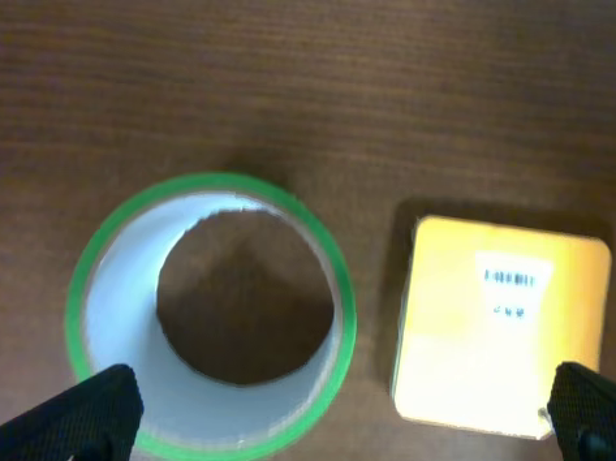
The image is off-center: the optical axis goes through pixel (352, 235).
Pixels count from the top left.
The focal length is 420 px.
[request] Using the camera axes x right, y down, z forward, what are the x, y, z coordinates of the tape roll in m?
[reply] (-0.046, 0.064, 0.142)
